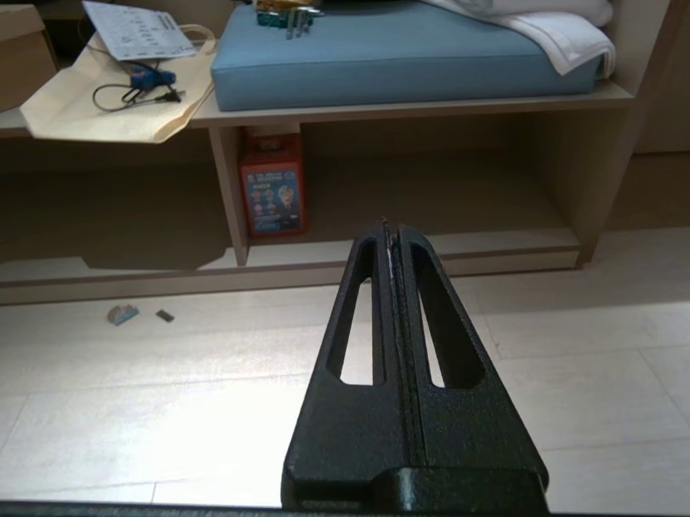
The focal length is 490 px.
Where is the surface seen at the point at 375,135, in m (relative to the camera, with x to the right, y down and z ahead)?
(0.090, -0.358, 1.407)

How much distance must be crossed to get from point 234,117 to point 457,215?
1.987ft

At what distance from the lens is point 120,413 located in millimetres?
880

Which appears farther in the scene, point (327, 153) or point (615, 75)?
point (327, 153)

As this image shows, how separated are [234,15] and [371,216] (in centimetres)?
53.7

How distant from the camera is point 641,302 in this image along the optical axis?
42.28 inches

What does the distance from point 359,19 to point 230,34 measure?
259 mm

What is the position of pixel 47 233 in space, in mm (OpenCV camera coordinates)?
(-731, -61, 1183)

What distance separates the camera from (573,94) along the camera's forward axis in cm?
90.0

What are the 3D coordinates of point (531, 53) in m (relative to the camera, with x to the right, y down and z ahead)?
(0.332, -0.366, 0.855)

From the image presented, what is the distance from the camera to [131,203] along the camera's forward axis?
1266mm

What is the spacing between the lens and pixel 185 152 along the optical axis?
139.5cm

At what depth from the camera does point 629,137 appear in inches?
37.25

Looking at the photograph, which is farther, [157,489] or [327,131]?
[327,131]

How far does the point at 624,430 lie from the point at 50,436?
101.2 cm

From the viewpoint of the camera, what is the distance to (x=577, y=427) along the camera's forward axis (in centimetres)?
84.4

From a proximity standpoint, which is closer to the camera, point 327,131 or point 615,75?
point 615,75

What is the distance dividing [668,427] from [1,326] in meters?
1.350

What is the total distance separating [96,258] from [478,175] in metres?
0.998

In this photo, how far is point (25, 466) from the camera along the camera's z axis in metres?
0.805

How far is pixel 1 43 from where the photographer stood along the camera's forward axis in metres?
0.854
